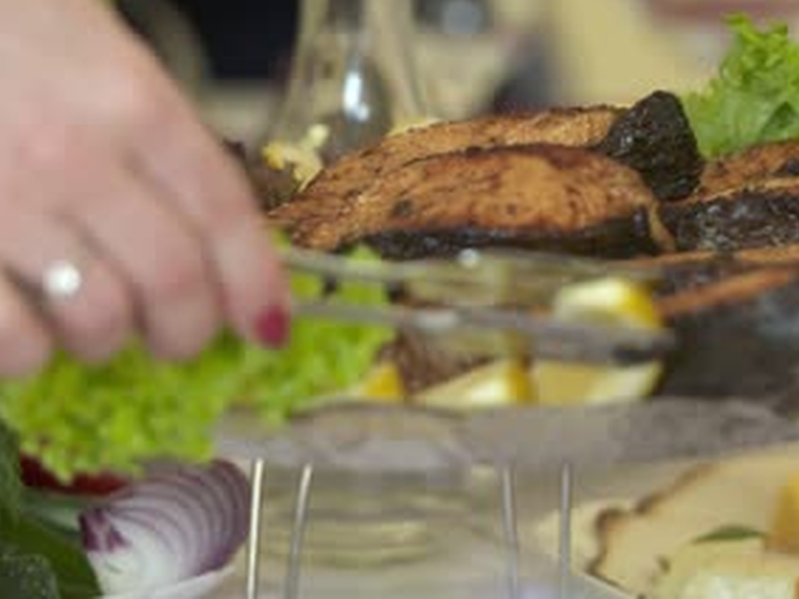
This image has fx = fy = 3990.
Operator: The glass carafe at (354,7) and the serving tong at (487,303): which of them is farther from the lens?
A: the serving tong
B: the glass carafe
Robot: B
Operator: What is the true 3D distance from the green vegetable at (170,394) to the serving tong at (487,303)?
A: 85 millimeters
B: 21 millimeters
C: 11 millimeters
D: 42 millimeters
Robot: A
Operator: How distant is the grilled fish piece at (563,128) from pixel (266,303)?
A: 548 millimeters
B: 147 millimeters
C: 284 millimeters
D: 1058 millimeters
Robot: C
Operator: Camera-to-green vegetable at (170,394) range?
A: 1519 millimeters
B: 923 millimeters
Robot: B
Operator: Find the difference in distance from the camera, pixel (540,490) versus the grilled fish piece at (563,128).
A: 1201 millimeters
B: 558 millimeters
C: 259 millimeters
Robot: C
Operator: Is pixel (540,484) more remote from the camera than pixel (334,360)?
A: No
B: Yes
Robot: B
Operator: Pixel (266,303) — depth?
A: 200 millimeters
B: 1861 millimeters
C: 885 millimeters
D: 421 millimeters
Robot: C
